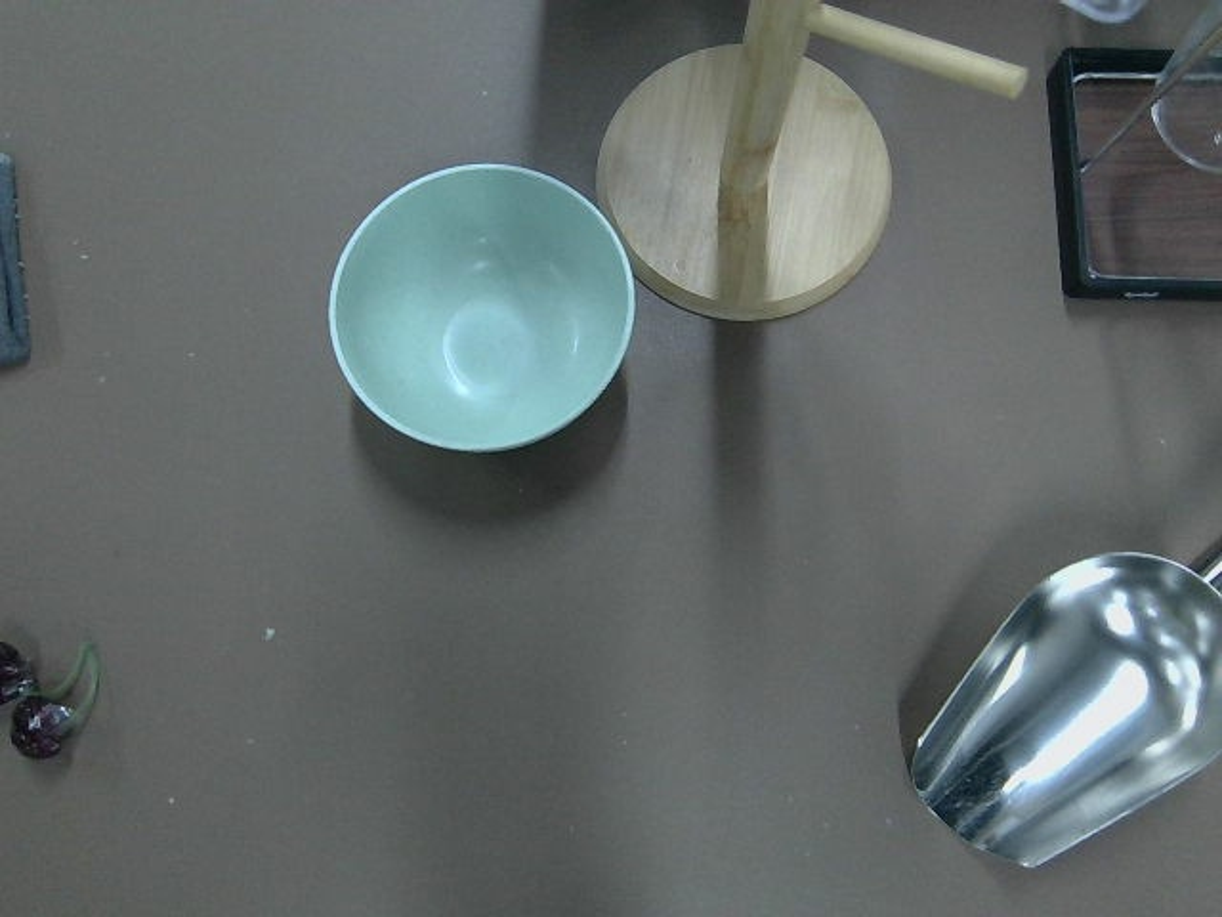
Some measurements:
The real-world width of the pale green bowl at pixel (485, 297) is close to 5.2 inches.
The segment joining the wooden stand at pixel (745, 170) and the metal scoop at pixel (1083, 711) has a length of 11.3 inches.
